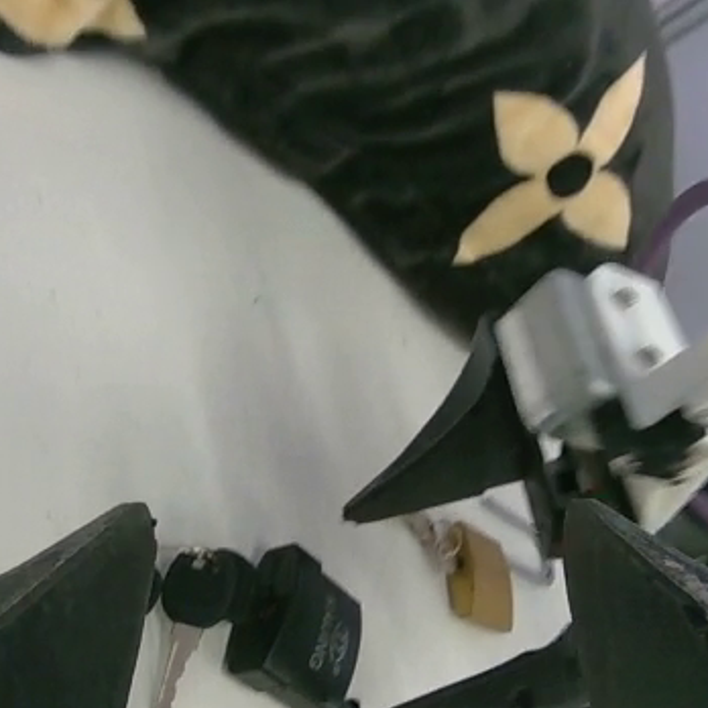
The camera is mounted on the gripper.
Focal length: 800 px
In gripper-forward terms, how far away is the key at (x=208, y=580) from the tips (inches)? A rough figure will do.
2 in along the approach axis.
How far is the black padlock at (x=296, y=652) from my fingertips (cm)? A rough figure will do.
Roughly 17 cm.
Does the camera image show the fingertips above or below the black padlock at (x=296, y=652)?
The fingertips appear above the black padlock at (x=296, y=652) in the camera image.
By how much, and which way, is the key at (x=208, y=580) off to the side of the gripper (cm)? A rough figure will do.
Estimate: 5 cm to the left.
